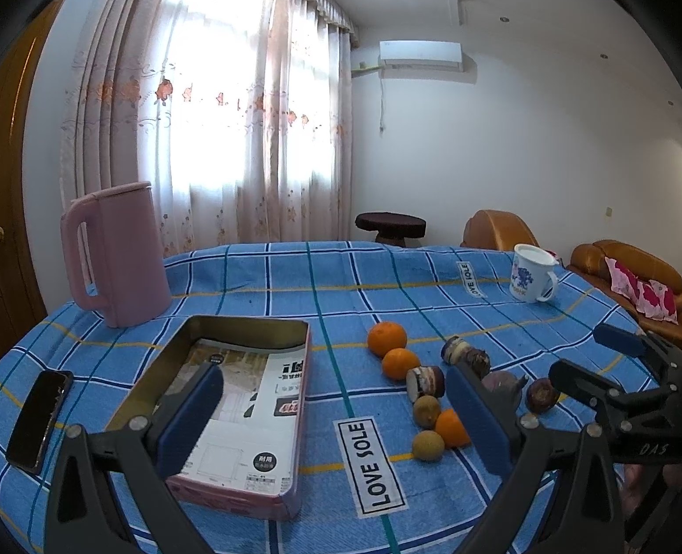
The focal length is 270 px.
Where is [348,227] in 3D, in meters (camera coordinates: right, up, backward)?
(0.070, 0.486, -2.625)

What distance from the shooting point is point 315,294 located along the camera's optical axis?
0.441 meters

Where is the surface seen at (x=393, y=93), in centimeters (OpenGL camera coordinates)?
(52.7, 182.0, -217.1)

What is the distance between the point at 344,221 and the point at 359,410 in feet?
7.845

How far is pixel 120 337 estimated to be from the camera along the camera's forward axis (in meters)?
0.286

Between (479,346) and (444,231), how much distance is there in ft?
7.759

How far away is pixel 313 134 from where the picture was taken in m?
1.891

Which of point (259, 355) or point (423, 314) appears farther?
point (423, 314)

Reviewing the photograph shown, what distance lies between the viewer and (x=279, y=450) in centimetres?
18.0

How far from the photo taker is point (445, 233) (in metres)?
2.468

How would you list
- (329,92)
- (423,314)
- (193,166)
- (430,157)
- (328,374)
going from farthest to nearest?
(430,157) > (329,92) > (193,166) > (423,314) > (328,374)

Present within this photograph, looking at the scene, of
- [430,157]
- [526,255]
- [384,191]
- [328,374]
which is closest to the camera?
[328,374]

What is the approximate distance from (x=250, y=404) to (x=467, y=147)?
2.655 metres

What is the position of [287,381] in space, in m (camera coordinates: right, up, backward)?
(-0.054, -0.106, -0.255)

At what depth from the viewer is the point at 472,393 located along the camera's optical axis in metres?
0.079

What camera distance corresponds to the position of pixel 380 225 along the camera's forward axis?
2124 mm

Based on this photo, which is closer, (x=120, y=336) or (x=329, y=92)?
(x=120, y=336)

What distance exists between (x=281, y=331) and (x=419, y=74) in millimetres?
2800

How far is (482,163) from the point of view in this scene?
211.6 centimetres

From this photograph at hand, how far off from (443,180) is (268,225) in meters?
1.725

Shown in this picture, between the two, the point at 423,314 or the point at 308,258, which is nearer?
the point at 423,314

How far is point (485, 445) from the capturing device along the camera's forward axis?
0.064 meters

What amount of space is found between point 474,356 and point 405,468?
0.469 feet
